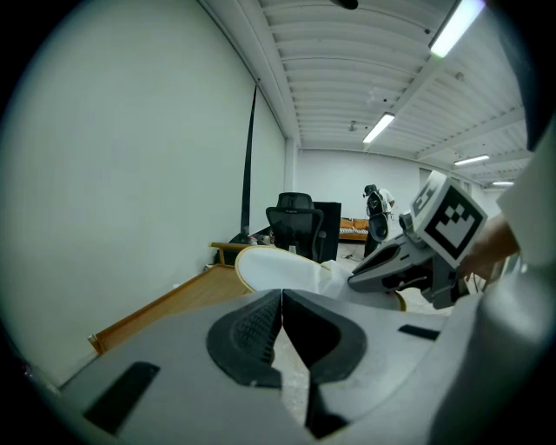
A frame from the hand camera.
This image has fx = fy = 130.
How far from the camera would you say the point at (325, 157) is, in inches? 139.2 in, roughly.
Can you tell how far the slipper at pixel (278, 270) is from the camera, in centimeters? It's 18.8 cm away.
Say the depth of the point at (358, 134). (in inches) 104.1 in.
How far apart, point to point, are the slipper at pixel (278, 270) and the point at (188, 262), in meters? ~0.793 m
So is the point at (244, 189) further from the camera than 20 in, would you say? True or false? True.
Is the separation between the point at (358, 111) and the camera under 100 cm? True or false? False.
